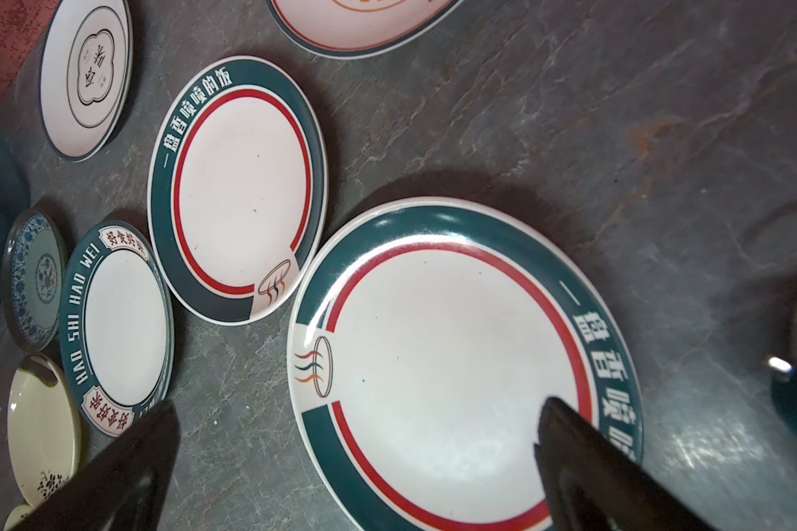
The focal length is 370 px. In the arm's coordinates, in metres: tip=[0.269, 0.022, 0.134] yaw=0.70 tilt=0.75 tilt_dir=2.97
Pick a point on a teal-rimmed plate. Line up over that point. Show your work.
Teal-rimmed plate: pixel (452, 322)
Going straight down, the gripper lands at: (464, 331)
Error right in the image ≈ -0.006 m
Error up in the image ≈ 0.004 m
Image right, in the arm's axes = (cos(yaw), sin(yaw)) = (cos(0.70), sin(0.70)) = (0.765, 0.644)
Image up, in the arm's axes = (-sin(yaw), cos(yaw)) = (-0.644, 0.765)
Move = error right × image right + error up × image up = -0.006 × (0.765, 0.644) + 0.004 × (-0.644, 0.765) = (-0.007, -0.001) m
Target = tip + move = (0.269, 0.022) + (-0.007, -0.001) = (0.262, 0.021) m
Distance to move = √((-0.007)² + (-0.001)²) = 0.007 m
Already lined up (within 0.02 m)? 0.007 < 0.02, so yes
